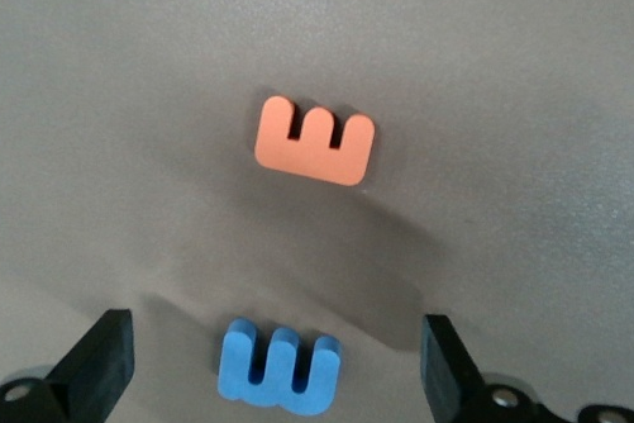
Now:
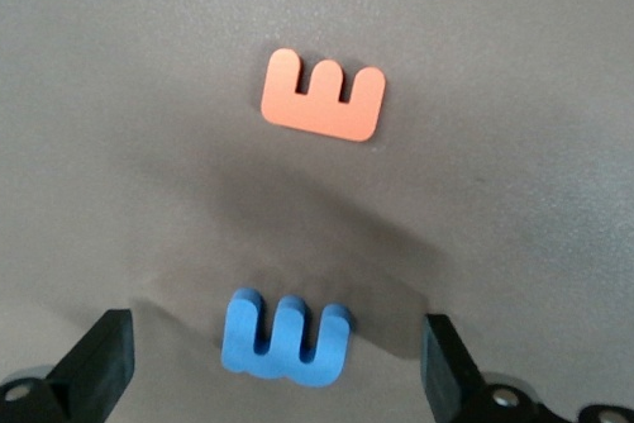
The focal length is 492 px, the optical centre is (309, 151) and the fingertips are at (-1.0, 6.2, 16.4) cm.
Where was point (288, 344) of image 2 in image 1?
[282, 375]
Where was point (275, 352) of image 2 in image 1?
[269, 383]
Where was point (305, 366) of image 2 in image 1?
[298, 396]
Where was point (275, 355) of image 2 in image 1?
[269, 385]
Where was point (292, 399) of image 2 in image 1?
out of view
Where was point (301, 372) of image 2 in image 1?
[294, 402]
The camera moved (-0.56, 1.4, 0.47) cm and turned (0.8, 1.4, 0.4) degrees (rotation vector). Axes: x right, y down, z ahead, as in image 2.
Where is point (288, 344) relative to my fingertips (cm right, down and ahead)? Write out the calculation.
Match in image 1: (282, 375)
Lens distortion: small
Without the rotation = (282, 375) rotated by (-0.8, -1.4, -0.4) degrees = (271, 384)
Disparity in y = 384 - 344 = 40 px
Pixels from centre = 384 - 151 = 233 px
Depth = (focal length × move down - pixels from centre × move ahead) / disparity = (492 × 1.4 - 233 × 0.47) / 40 = (688.8 - 109.51) / 40 = 579.29 / 40 = 14.5 cm
Right of the camera = (x - centre x) × depth / focal length = (288 - 309) × 14.5 / 492 = -0.6 cm
Down from the camera = (y - centre y) × depth / focal length = (344 - 151) × 14.5 / 492 = 5.7 cm
From the fingertips = (right, down, depth) - fingertips = (-0.6, 5.7, 14.5) - (-1.0, 6.2, 16.4) = (0.4, -0.5, -1.9) cm
Between the fingers? yes
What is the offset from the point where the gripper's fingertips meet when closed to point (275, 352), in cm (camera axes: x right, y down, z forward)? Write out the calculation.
Match in image 1: (269, 383)
Lens distortion: small
Without the rotation = (269, 383) rotated by (-0.8, -1.4, -0.4) degrees = (258, 392)
Disparity in y = 392 - 352 = 40 px
Pixels from centre = 392 - 151 = 241 px
Depth = (focal length × move down - pixels from centre × move ahead) / disparity = (492 × 1.4 - 241 × 0.47) / 40 = (688.8 - 113.27) / 40 = 575.53 / 40 = 14.4 cm
Right of the camera = (x - centre x) × depth / focal length = (275 - 309) × 14.4 / 492 = -1.0 cm
Down from the camera = (y - centre y) × depth / focal length = (352 - 151) × 14.4 / 492 = 5.9 cm
From the fingertips = (right, down, depth) - fingertips = (-1.0, 5.9, 14.4) - (-1.0, 6.2, 16.4) = (0.0, -0.3, -2.0) cm
Between the fingers? yes
